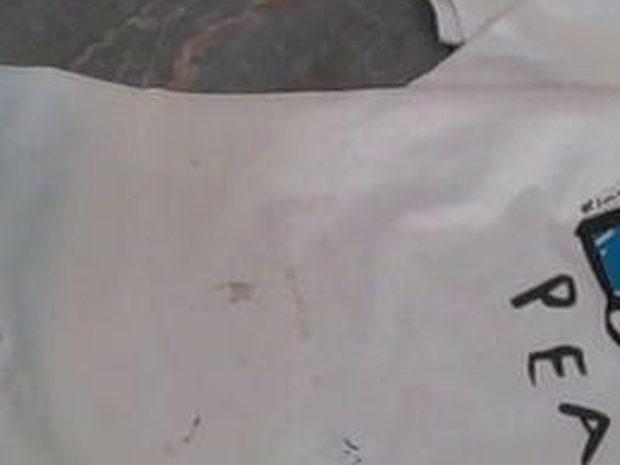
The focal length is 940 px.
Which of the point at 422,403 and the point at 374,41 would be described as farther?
the point at 374,41

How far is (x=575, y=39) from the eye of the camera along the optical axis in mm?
448

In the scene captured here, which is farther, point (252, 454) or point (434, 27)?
point (434, 27)

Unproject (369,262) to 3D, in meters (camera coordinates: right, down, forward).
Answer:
(0.026, 0.013, 0.402)

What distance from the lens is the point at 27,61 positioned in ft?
1.37

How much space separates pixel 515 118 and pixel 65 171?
8.02 inches

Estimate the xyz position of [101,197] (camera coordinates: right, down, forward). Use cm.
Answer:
(-8.8, -1.5, 39.8)

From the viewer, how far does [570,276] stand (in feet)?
1.34

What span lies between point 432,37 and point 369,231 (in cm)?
10.8

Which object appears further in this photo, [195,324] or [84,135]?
[84,135]

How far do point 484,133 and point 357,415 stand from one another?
144 millimetres

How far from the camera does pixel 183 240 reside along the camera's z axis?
395 mm

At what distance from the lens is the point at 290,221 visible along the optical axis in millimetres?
405

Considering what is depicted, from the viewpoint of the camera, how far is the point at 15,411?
14.18 inches

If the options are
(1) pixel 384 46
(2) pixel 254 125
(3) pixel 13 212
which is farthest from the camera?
(1) pixel 384 46

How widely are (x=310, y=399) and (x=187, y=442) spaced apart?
5.1 cm

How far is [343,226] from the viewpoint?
40.7 centimetres

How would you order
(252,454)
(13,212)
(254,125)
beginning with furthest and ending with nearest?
(254,125), (13,212), (252,454)

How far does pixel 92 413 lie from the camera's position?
364 mm

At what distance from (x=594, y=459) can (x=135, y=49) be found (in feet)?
0.87

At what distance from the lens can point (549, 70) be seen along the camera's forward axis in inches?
17.48

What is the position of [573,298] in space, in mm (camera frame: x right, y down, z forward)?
(113, 28, 406)
